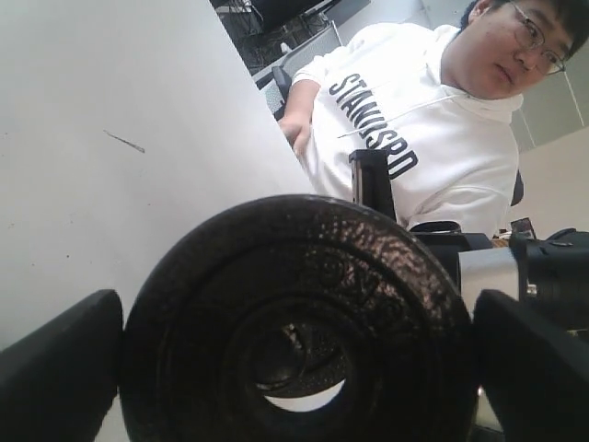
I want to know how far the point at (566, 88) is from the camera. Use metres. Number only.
3.629

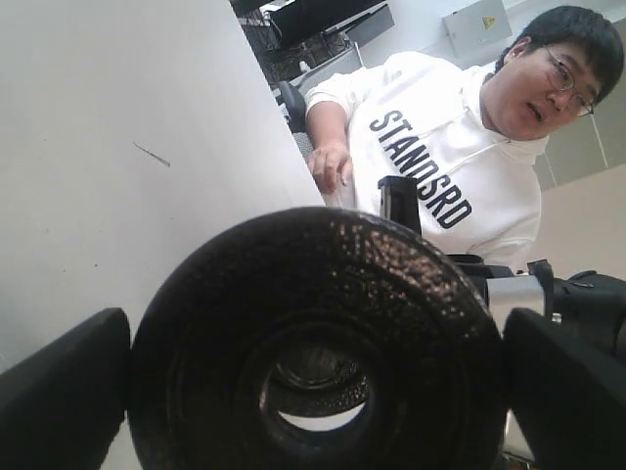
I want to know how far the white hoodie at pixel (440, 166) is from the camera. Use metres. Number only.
0.838

